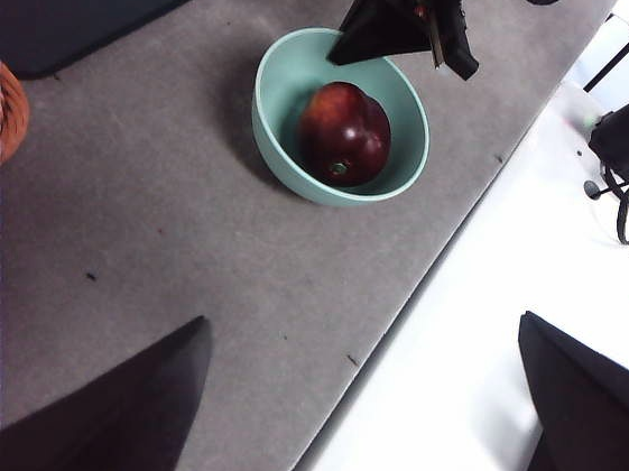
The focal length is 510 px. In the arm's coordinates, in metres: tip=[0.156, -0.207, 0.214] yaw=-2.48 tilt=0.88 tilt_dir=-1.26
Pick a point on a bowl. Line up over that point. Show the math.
Bowl: pixel (295, 67)
Where the gripper would land: (238, 401)
Error right in the image: about 0.009 m
Error up in the image: about 0.205 m
Image right, in the arm's axes = (cos(yaw), sin(yaw)) = (cos(-2.48), sin(-2.48)) = (-0.789, -0.614)
Image up, in the arm's axes = (-sin(yaw), cos(yaw)) = (0.614, -0.789)
Move = error right * image right + error up * image up = 0.009 * (-0.789, -0.614) + 0.205 * (0.614, -0.789) = (0.119, -0.167) m
Goal = tip + move = (0.156, -0.207) + (0.119, -0.167) = (0.275, -0.374) m
Distance to move = sqrt(0.119^2 + (-0.167)^2) = 0.205 m
Already lined up (within 0.02 m)? 0.205 >= 0.02, so no
